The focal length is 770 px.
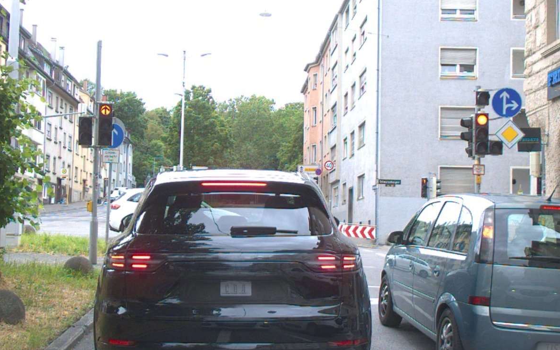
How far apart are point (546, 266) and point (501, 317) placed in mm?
528

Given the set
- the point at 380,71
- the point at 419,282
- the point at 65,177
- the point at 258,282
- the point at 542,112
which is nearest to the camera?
the point at 258,282

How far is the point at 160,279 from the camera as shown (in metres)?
4.88

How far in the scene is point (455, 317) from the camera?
669cm

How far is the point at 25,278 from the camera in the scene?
1064 cm

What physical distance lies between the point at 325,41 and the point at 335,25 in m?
4.51

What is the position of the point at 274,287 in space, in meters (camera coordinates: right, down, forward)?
(-0.03, 0.68, 4.86)

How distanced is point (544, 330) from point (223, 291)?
2841 mm

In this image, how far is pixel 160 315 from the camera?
4.89 metres

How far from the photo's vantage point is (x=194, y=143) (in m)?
60.8

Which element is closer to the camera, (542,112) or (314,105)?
(542,112)

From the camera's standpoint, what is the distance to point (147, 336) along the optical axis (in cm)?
481

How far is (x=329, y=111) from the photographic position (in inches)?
2148

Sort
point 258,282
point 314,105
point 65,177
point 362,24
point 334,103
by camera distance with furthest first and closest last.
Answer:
point 65,177 > point 314,105 > point 334,103 > point 362,24 > point 258,282

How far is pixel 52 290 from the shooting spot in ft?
32.9

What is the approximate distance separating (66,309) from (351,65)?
129 ft

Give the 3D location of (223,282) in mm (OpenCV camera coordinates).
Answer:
(-355, 644, 4814)

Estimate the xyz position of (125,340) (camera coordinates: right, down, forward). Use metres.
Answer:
(-0.99, 1.01, 4.89)

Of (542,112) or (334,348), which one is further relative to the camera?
(542,112)

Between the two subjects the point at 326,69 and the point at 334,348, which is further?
the point at 326,69

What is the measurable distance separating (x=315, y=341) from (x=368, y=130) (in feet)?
117

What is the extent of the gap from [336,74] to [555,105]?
36.8 m

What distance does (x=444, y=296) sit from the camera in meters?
6.68
